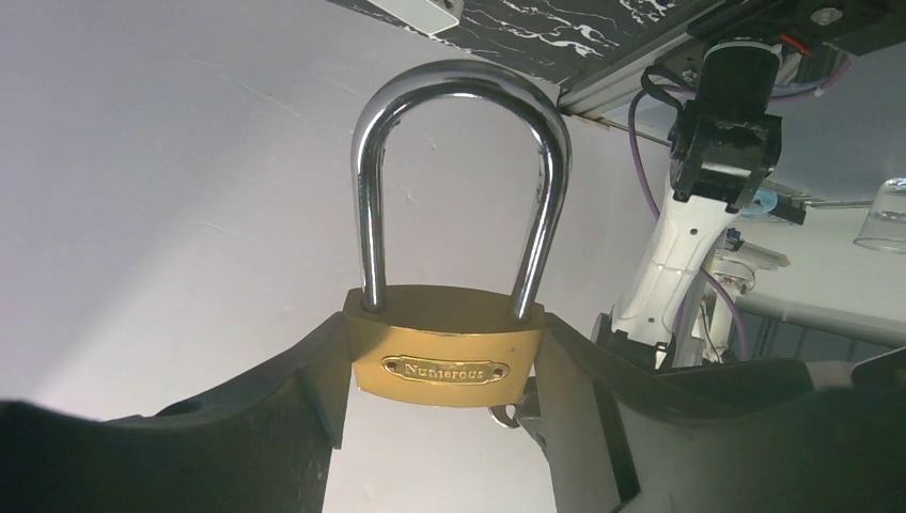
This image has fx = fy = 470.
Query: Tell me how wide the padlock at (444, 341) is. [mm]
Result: 49 mm
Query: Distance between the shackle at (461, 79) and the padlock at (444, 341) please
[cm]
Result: 6.4 cm or so.
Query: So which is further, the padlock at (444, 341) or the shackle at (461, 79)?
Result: The padlock is more distant.
